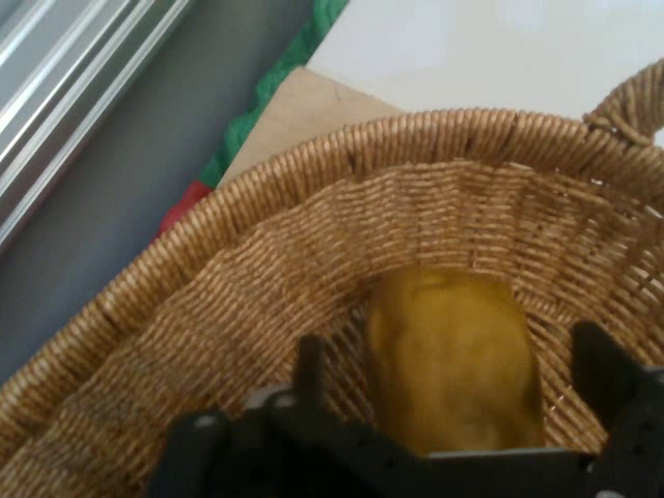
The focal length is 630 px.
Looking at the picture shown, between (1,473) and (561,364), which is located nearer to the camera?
(1,473)

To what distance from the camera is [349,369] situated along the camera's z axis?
25.5 cm

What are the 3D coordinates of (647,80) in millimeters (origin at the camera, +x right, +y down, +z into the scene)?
(99, -53, 200)

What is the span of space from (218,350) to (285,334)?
2.8 centimetres

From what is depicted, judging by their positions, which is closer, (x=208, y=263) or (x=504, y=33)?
(x=208, y=263)

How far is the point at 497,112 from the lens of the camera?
21.8 centimetres

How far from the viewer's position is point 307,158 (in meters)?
0.219

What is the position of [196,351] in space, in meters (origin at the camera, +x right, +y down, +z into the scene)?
(-0.051, 0.038, 0.234)

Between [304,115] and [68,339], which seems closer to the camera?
[68,339]

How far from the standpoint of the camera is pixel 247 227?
22.6 cm

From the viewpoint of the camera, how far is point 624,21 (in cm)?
30.6

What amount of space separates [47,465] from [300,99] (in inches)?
7.36

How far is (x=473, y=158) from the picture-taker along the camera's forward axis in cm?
23.0

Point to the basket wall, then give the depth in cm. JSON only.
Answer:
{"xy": [208, 310], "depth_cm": 23.1}

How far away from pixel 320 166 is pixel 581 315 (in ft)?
0.394

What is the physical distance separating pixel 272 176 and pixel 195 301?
2.09 inches

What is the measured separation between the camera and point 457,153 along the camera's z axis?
0.750 feet

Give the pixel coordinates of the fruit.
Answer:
[451,358]

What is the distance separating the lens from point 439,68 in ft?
1.004
